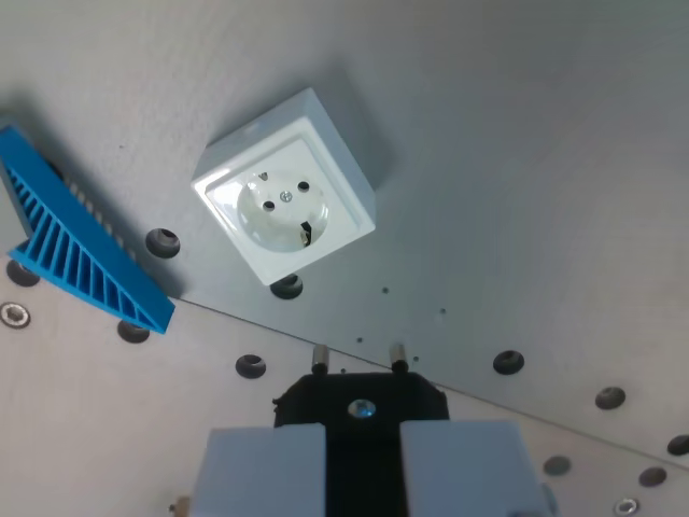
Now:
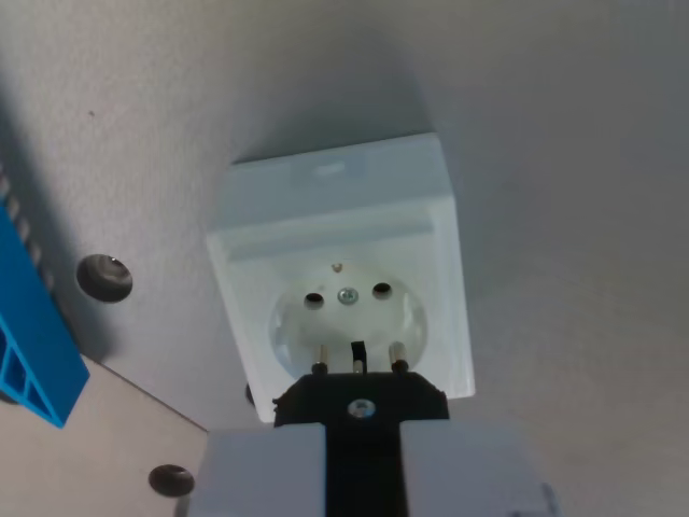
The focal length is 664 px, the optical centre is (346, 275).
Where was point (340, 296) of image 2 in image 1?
[282, 198]
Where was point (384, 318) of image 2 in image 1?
[312, 202]
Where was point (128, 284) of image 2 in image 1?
[178, 244]
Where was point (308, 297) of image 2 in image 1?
[265, 205]
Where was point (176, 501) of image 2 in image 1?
[257, 381]
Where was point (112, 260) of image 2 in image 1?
[163, 231]
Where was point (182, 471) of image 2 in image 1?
[258, 361]
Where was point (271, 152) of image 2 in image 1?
[224, 132]
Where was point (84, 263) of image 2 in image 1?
[148, 237]
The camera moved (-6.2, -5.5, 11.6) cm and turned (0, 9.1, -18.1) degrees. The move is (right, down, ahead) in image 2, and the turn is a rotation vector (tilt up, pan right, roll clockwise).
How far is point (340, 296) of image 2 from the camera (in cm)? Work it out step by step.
Same point in image 1: (282, 198)
Lens distortion: small
With the camera's turn undone = (282, 198) rotated by (0, -9.1, 18.1) degrees = (203, 163)
Shift in x = 203 - 340 = -137 px
Pixels from centre = 203 - 346 = -143 px
Depth = (focal length * move right - pixels from centre * move ahead) / shift = (664 * (-6.2) - (-143) * 11.6) / (-137) = (-4116.8 - (-1658.8)) / (-137) = -2458 / (-137) = 17.9 cm
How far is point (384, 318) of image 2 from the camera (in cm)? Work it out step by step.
Same point in image 1: (312, 202)
Lens distortion: small
With the camera's turn undone = (312, 202) rotated by (0, -9.1, 18.1) degrees = (231, 177)
Shift in x = 231 - 384 = -153 px
Pixels from centre = 231 - 346 = -115 px
Depth = (focal length * move right - pixels from centre * move ahead) / shift = (664 * (-6.2) - (-115) * 11.6) / (-153) = (-4116.8 - (-1334)) / (-153) = -2782.8 / (-153) = 18.2 cm
